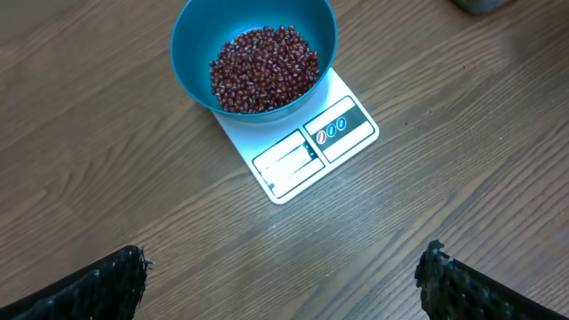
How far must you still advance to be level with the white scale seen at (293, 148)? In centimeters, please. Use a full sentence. Looking down the gripper's axis, the fingertips are behind the white scale by 24.3 centimeters.
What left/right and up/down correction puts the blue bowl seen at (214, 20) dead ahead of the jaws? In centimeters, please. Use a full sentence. In the plane normal to the approach direction, the tool must move to align with the blue bowl by 8.2 centimeters to the left and 7.1 centimeters up.
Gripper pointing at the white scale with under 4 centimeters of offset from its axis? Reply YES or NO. NO
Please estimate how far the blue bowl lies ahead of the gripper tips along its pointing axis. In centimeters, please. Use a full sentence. The forward distance from the fingertips along the approach axis to the blue bowl is 30.1 centimeters.
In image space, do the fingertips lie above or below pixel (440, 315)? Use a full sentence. In the picture, the fingertips are above pixel (440, 315).
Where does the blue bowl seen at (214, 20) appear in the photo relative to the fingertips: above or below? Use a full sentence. In the photo, the blue bowl seen at (214, 20) is above the fingertips.
